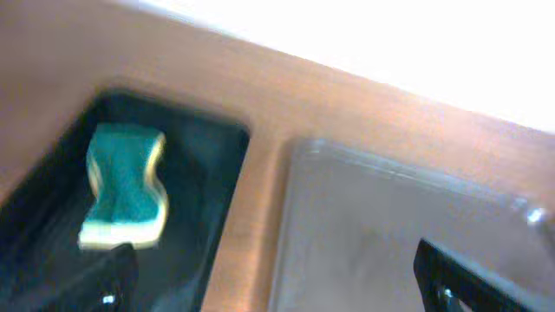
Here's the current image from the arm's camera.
1. Along the gripper's forward direction, how far do the fingertips have left to the sponge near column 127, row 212, in cm?
14.2 cm.
2. Along the gripper's forward direction, how far do the fingertips have left to the black tray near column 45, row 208, in cm?
15.2 cm.
3. Relative to the TCP, is the sponge off to the right?
No.
4. Does the black tray appear on the left or right relative to the tool tip?
Left.
